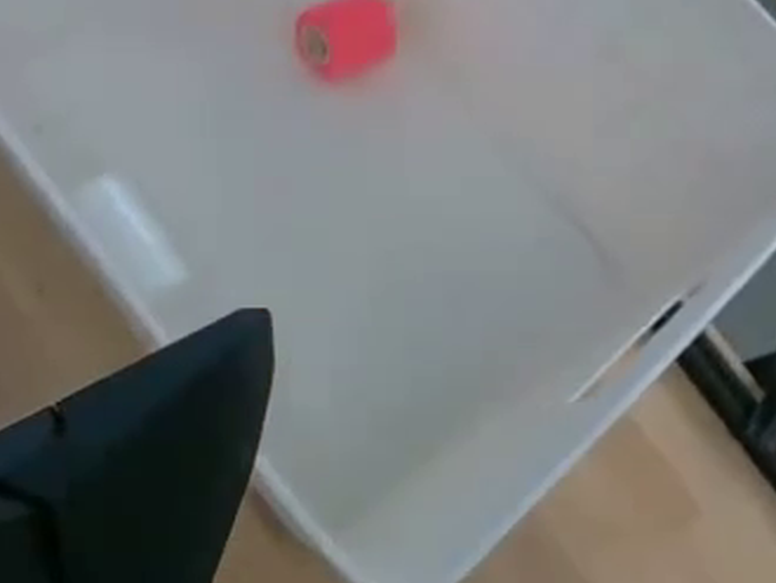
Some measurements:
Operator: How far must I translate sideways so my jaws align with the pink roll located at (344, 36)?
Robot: 98 mm to the left
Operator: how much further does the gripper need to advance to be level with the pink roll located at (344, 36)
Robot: 407 mm
